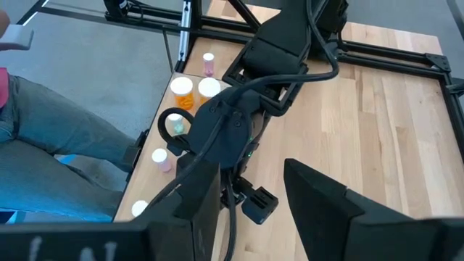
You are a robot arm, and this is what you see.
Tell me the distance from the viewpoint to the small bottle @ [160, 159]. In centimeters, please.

41 cm

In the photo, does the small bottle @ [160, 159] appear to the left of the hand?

yes

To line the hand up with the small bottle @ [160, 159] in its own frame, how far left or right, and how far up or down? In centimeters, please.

14 cm to the left, 14 cm down

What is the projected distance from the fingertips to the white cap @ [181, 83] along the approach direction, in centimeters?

39 cm

